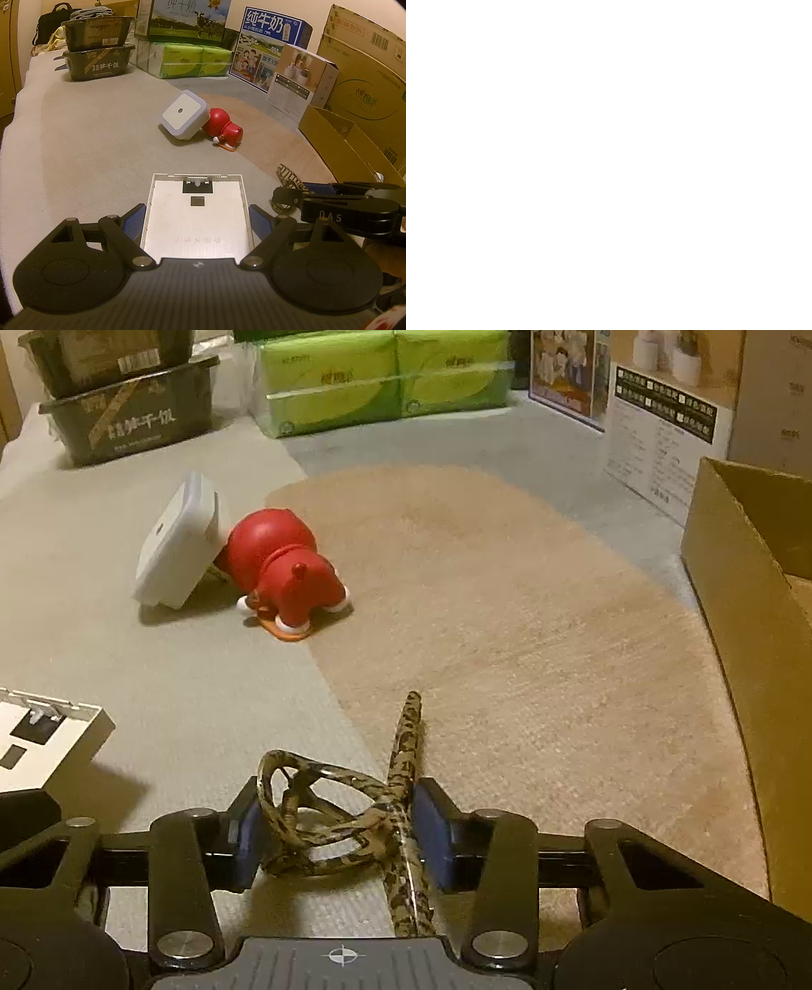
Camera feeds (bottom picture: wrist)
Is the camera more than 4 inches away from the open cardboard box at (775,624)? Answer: yes
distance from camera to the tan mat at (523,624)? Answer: 9.7 inches
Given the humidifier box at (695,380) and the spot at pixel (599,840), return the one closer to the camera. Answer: the spot at pixel (599,840)
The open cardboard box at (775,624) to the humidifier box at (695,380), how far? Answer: 7.7 inches
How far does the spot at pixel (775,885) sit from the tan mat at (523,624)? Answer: 6.2 inches
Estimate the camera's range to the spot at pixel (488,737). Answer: 7.7 inches
